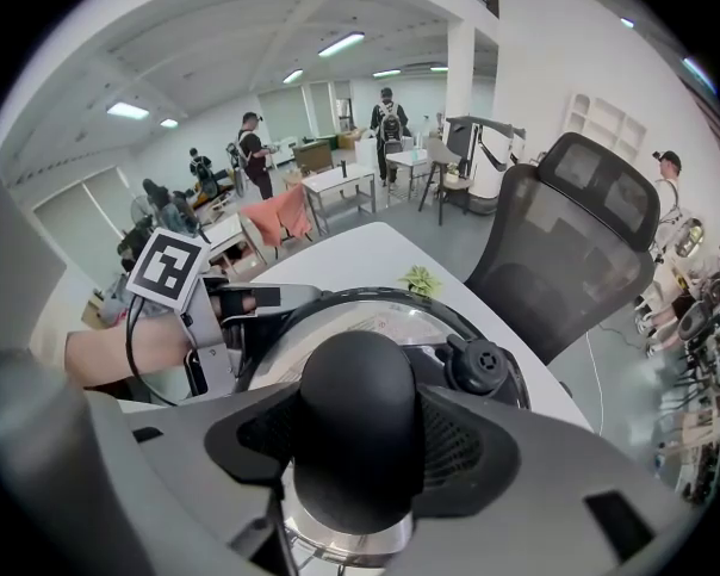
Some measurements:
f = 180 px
Operator: is the round black lid knob at <359, 406> closer than 5.4 centimetres to the camera
True or false?
Robot: False.
Operator: At what distance from the camera does the point at <383, 248> appear, in centimeters? Round it. Digits only.
Robot: 54
Operator: how far is the point at <452, 264> from the round black lid knob at <359, 406> in real life
[centimeters] Round it. Digits only.
Robot: 166
Operator: For this image, determine the depth of the point at <464, 159>. [centimeters] Round it. Digits only.
Robot: 158
Operator: depth of the point at <204, 262>
[centimeters] Round it. Digits only.
Robot: 14
Operator: Could you estimate how far the point at <515, 203> is from the camera, in centimeters? Round it. Digits only.
Robot: 41
